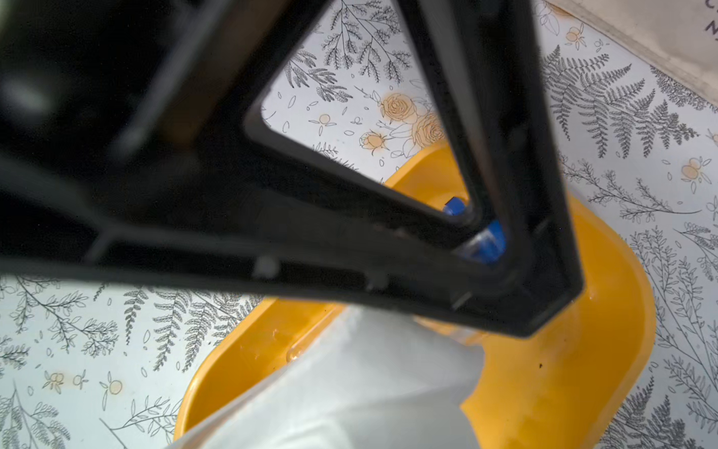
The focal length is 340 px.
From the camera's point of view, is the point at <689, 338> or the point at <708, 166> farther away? The point at <708, 166>
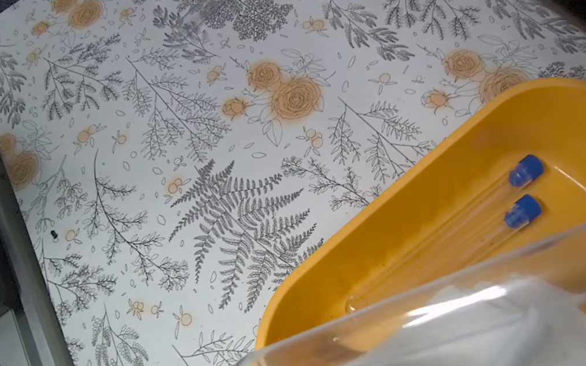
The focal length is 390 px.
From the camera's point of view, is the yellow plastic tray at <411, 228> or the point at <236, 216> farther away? The point at <236, 216>
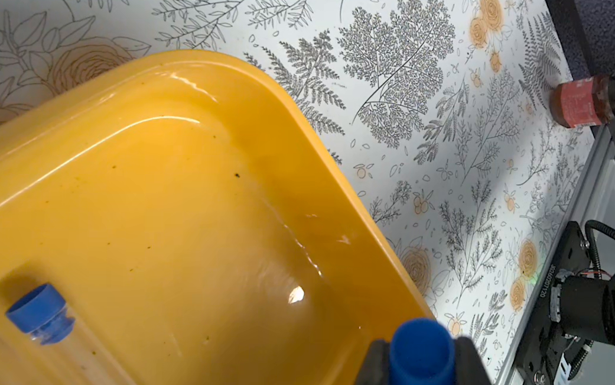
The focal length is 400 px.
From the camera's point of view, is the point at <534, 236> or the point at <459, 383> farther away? The point at <534, 236>
